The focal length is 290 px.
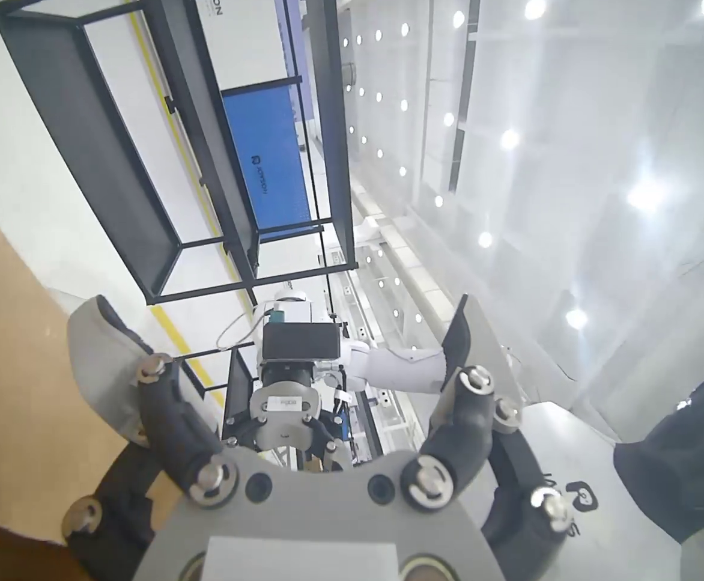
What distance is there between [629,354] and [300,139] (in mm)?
4785

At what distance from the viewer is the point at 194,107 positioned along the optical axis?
58.9 cm

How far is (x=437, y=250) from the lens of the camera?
19.022ft

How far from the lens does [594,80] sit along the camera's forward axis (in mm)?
3336

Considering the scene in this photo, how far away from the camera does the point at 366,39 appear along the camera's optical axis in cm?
540.4

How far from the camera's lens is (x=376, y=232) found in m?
6.44

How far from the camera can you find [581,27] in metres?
3.23

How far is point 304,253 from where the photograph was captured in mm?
3710

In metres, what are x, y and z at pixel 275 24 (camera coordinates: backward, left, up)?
(-2.109, 0.597, 2.123)

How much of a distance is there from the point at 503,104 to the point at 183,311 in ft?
16.45

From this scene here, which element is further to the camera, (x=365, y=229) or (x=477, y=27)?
(x=365, y=229)

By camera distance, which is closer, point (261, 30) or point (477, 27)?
point (261, 30)

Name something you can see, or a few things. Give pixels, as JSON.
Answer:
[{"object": "cardboard", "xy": [8, 334]}]

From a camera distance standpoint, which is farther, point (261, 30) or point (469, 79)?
point (469, 79)

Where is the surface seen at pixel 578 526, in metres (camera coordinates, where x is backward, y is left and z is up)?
(-0.304, -0.241, -0.250)

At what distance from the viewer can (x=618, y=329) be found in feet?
12.61

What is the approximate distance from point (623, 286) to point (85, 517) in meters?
4.94

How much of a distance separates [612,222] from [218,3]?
15.433 feet
